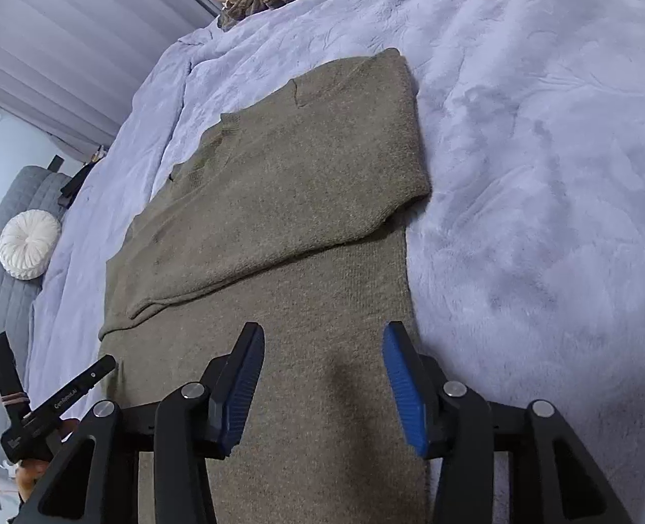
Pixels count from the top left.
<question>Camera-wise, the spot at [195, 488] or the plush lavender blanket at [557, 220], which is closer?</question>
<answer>The spot at [195, 488]</answer>
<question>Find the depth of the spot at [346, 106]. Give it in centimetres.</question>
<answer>22.0 centimetres</answer>
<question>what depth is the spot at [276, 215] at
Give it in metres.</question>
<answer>0.221 metres</answer>
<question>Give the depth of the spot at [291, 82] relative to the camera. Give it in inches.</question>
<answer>10.7 inches</answer>
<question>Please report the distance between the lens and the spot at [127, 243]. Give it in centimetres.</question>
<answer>40.7 centimetres</answer>
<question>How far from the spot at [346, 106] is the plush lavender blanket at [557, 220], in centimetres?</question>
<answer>17.5 centimetres</answer>
